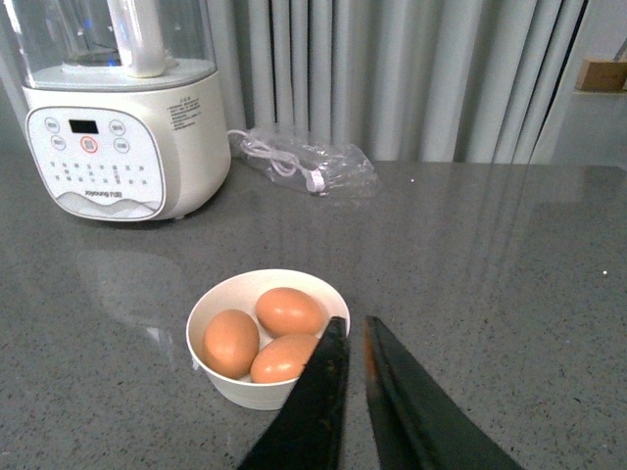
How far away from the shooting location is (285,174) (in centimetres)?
60.3

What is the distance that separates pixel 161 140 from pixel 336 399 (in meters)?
0.41

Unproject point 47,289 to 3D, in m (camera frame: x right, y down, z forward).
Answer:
(-0.267, 0.050, 0.387)

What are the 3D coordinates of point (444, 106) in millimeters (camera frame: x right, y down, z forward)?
(218, -225, 653)

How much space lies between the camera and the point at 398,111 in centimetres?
66.0

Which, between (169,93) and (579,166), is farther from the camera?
(579,166)

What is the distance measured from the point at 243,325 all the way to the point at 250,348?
0.060 feet

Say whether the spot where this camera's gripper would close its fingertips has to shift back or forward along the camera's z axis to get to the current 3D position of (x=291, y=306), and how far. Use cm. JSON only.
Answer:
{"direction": "forward", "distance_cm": 20.7}

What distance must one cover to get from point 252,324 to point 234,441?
0.262ft

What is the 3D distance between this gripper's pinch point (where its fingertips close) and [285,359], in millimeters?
171

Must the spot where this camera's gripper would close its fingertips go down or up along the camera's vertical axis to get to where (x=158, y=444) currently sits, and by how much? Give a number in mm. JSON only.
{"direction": "down", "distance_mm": 112}

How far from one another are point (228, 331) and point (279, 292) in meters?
0.06

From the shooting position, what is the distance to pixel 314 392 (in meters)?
0.07

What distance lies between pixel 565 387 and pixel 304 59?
0.55 m

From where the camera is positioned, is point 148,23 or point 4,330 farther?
point 148,23

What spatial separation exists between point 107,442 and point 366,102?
0.60 m

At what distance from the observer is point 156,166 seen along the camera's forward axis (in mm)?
423

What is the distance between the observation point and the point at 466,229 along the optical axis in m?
0.50

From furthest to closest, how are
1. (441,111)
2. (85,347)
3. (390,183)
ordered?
(441,111), (390,183), (85,347)

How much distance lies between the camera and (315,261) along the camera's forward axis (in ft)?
1.42

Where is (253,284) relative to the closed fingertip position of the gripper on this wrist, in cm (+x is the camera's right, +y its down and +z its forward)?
(-6.0, 1.5, 23.1)

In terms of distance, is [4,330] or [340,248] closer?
[4,330]

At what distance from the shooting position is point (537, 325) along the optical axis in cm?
34.9

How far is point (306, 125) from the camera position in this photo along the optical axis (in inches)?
26.57

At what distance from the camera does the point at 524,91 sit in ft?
2.05

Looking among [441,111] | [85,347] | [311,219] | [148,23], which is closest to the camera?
[85,347]

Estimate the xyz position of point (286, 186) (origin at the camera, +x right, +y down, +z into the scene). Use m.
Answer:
(-0.043, -0.082, 0.602)
